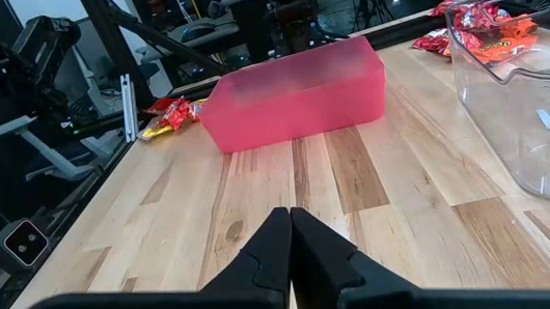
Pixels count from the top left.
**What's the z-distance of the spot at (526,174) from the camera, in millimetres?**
292

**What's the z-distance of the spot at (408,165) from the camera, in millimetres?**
353

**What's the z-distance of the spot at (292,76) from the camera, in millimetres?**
572

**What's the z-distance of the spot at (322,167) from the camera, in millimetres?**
394

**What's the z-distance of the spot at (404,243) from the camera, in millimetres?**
271

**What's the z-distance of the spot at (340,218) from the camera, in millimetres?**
316

